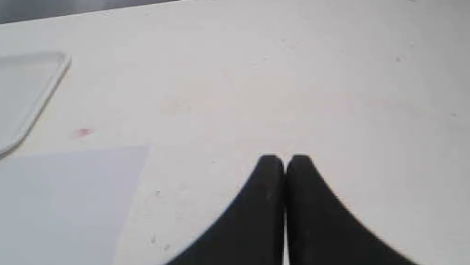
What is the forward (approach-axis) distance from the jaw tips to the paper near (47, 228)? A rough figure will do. 7 inches
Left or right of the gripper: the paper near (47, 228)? left
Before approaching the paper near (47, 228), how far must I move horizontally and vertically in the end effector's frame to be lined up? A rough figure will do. 7 inches to the left, 6 inches down
